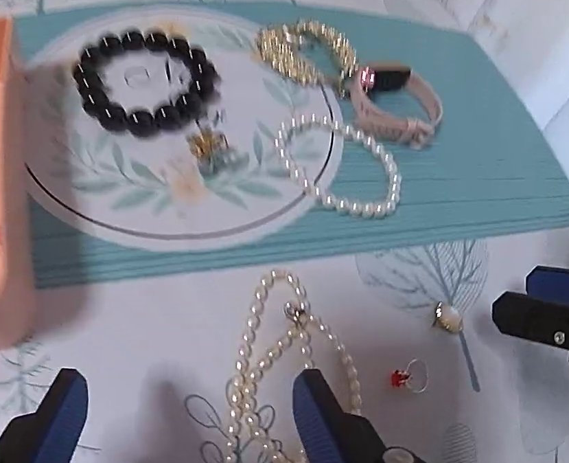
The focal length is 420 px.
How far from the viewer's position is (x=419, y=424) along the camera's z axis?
0.20m

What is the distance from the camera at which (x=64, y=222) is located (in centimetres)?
19.8

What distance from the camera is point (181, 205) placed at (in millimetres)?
223

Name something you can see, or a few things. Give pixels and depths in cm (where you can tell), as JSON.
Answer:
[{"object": "black round-bead bracelet", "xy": [145, 84]}, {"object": "peach plastic rectangular tray", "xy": [11, 159]}, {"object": "small red-stoned ring", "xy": [409, 377]}, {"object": "long cream pearl necklace", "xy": [275, 379]}, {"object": "small gold brooch", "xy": [210, 149], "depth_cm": 24.2}]

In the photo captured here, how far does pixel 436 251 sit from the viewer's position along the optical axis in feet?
0.83

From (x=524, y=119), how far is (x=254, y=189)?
322 mm

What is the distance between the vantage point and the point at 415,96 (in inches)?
13.12

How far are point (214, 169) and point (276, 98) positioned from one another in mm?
80

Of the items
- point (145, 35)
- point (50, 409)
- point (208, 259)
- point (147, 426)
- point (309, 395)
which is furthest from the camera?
point (145, 35)

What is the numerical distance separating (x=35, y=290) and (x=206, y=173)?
0.374 ft

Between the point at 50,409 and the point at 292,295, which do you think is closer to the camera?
the point at 50,409

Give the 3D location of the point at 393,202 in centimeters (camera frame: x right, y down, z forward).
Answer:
(6.9, -1.9, 26.1)

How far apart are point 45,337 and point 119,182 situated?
9.5 cm

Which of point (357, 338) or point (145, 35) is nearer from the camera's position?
point (357, 338)

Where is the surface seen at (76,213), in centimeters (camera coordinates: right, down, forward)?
(-10.9, -1.1, 20.4)

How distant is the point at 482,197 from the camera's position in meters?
0.29

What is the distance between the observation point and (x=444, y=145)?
310 millimetres

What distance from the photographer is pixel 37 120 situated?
0.745 feet
